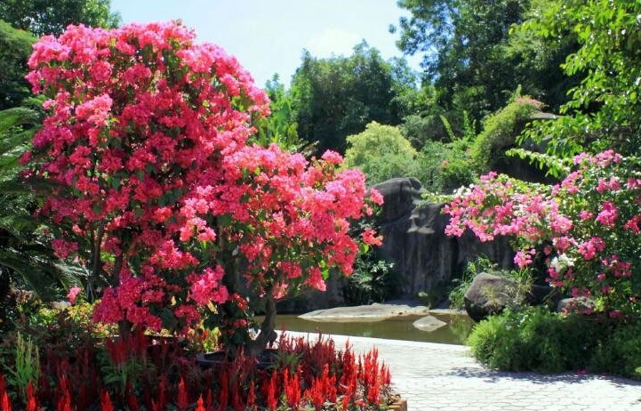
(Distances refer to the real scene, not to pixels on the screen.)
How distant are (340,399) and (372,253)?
15551mm

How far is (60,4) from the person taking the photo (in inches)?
1158

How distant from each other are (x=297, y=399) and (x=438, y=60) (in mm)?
32194

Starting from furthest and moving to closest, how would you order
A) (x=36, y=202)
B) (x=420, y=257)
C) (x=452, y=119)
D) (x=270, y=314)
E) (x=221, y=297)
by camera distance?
(x=452, y=119) → (x=420, y=257) → (x=36, y=202) → (x=270, y=314) → (x=221, y=297)

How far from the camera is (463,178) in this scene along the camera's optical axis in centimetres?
2110

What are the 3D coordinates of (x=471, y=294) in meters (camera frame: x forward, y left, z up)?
(12.15, -2.63, -1.56)

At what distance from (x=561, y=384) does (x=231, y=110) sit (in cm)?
433

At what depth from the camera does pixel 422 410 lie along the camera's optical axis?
599 cm

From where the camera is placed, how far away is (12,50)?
21548 mm

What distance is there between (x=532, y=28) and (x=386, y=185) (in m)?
11.7

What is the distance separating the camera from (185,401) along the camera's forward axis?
4753 mm

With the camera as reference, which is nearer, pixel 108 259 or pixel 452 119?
pixel 108 259

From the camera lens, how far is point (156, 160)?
19.3ft

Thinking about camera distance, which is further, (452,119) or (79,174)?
(452,119)

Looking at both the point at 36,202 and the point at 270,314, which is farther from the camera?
the point at 36,202

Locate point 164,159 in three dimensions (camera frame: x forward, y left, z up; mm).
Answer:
(5876, 1339, 394)

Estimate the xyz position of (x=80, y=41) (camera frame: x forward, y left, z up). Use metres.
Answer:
(5.97, 2.12, 1.45)

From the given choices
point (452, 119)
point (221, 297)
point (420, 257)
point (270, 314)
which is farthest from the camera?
point (452, 119)

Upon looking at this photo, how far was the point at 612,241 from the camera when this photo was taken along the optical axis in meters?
8.63

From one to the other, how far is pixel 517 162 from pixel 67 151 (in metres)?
15.8

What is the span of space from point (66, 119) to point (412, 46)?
104 ft

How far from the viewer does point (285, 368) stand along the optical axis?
5.48 meters

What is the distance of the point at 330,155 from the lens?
250 inches
